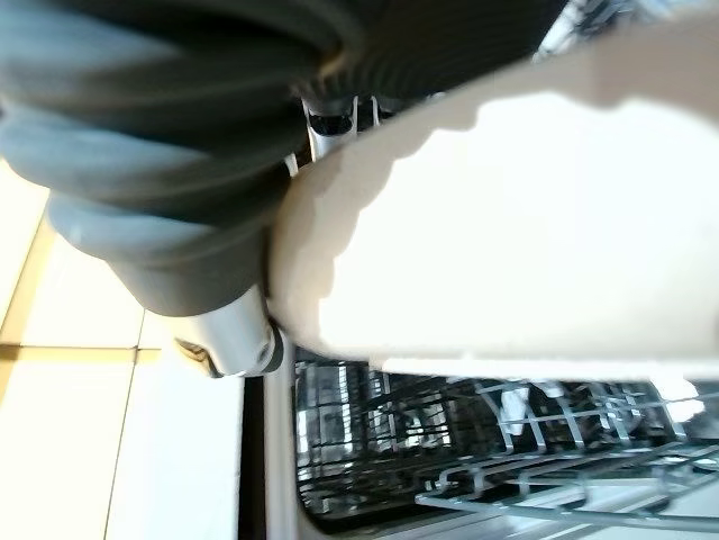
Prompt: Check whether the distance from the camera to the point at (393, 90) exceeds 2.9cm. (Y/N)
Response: Y.

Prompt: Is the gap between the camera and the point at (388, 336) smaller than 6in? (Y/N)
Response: Y.

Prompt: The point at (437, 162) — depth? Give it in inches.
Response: 2.5in.

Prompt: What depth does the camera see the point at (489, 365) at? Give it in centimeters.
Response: 7.0cm.

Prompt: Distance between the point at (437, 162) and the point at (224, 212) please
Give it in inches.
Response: 1.5in.

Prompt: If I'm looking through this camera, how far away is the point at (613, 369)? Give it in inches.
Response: 2.4in.

